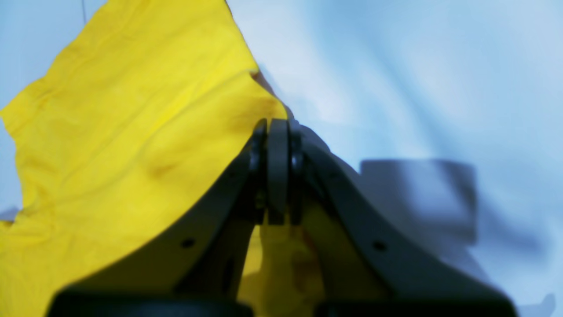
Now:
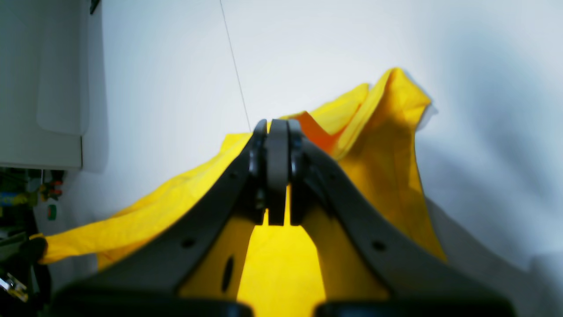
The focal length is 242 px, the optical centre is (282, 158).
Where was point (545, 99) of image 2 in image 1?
out of view
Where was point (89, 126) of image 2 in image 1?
out of view
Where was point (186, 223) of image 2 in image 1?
on the gripper
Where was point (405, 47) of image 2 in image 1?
out of view
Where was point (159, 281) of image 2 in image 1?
on the gripper
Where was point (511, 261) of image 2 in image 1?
out of view
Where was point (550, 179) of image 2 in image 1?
out of view
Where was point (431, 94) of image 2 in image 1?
out of view
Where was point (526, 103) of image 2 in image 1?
out of view
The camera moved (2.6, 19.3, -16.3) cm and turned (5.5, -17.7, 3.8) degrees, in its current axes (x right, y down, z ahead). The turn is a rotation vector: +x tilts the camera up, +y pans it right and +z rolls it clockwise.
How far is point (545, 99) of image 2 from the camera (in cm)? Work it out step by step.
In image 1: out of view, so can't triangulate
Depth ≈ 14.0 cm
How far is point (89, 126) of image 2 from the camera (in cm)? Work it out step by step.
In image 1: out of view, so can't triangulate
Depth ≈ 62.8 cm
